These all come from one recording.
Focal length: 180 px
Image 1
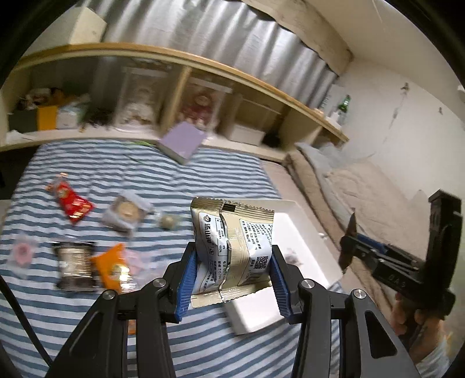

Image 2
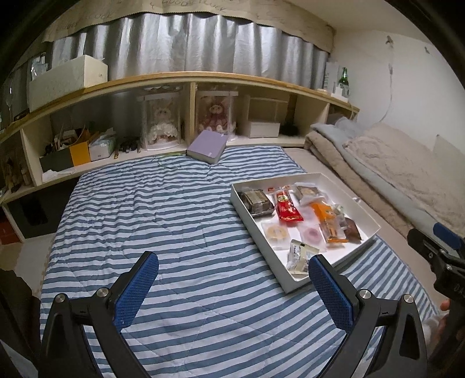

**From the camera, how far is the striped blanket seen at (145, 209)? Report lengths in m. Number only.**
0.397

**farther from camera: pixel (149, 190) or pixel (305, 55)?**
pixel (305, 55)

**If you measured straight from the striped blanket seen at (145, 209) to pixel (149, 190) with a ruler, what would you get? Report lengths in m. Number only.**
0.071

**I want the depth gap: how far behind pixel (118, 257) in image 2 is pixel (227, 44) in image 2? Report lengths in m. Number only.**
0.418

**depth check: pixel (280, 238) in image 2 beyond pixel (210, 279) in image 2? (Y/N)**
Y

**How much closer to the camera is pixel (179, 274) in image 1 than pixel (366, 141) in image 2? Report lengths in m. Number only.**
0.581

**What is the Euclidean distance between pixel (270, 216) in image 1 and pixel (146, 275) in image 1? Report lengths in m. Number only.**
0.263

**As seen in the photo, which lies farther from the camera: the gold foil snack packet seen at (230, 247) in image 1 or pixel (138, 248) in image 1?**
pixel (138, 248) in image 1

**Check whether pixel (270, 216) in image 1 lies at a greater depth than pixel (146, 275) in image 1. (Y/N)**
N

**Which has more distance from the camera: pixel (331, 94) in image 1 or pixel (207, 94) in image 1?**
pixel (331, 94) in image 1

